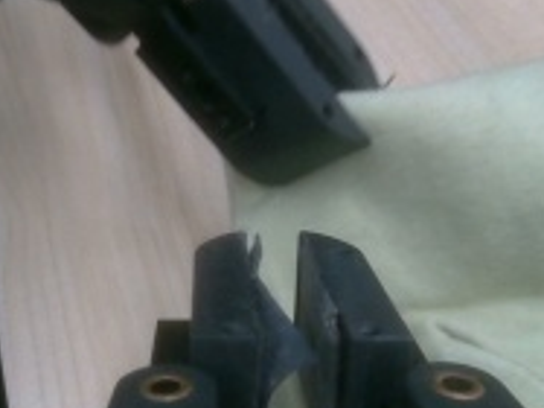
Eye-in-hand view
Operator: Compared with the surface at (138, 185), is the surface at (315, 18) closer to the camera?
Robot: Yes.
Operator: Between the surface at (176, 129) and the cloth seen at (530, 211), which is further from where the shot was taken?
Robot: The surface at (176, 129).
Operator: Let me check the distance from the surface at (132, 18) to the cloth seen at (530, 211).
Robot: Around 3.0 inches.
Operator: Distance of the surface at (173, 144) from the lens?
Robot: Around 6.7 inches.
